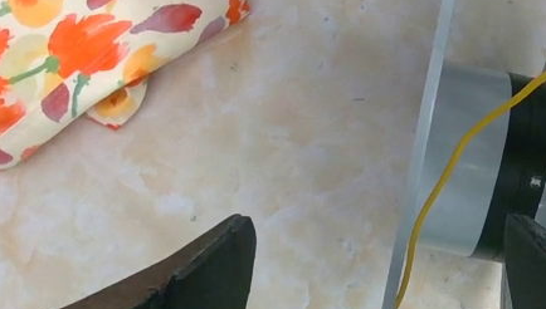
Tell me the distance from the camera to pixel (86,221). I need it in centimetres. Return JSON.
Answer: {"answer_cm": 38.0}
How far from the camera would you say pixel (233,1) is? I need it in centimetres. Return JSON.
Answer: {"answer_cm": 34.0}
Please tell me the depth of pixel (332,20) as seen from the camera. I need it in centimetres. Return JSON.
Answer: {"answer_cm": 34.9}
In this picture, how far from the camera is pixel (303,10)? I need it in centimetres. Return JSON.
Answer: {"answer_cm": 35.4}
If I'm looking through this camera, how far away is pixel (190,128)? I need it in centimetres. Return JSON.
Answer: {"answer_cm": 36.7}
how far away is pixel (262,275) from the camera in this shot
I need it in centimetres. Return JSON.
Answer: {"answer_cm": 34.9}
